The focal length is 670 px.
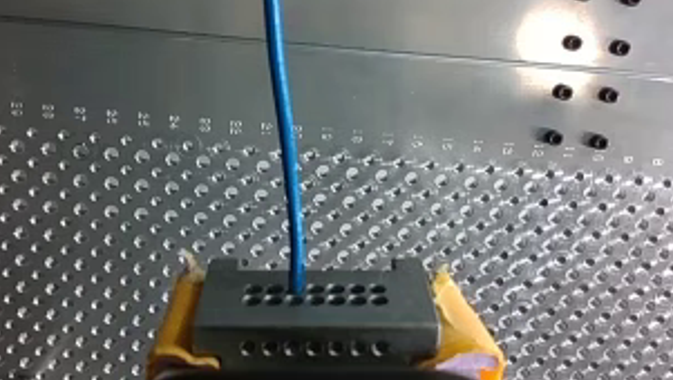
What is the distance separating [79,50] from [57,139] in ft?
0.20

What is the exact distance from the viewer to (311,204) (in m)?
0.45

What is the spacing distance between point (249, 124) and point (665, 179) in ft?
0.92

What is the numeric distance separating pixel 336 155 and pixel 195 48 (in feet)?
0.37

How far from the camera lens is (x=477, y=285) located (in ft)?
1.57

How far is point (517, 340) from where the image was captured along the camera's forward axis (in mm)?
493

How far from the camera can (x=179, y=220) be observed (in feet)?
1.48

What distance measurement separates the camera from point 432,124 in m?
0.44

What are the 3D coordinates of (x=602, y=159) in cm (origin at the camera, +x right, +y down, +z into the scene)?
(17.6, -2.0, 45.6)

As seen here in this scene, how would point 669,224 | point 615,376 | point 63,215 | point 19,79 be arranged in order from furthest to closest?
point 615,376
point 669,224
point 63,215
point 19,79

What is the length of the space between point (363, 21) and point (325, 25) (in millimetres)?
24

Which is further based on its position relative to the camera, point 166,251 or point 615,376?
point 615,376

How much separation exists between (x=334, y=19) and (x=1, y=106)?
21.9 centimetres

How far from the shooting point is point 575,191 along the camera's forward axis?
1.515 ft

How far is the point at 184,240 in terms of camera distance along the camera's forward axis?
0.46m

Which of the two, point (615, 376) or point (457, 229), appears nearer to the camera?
point (457, 229)

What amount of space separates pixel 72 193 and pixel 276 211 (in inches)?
5.36

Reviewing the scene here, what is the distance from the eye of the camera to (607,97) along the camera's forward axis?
1.438ft

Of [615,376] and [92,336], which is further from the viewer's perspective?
[615,376]

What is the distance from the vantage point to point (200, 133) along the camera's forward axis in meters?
0.44

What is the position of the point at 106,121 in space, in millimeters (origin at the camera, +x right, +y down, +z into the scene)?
(-149, -44, 430)

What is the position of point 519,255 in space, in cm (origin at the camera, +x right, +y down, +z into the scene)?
(12.7, 4.6, 47.3)

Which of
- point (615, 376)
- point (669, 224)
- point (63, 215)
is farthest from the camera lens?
point (615, 376)
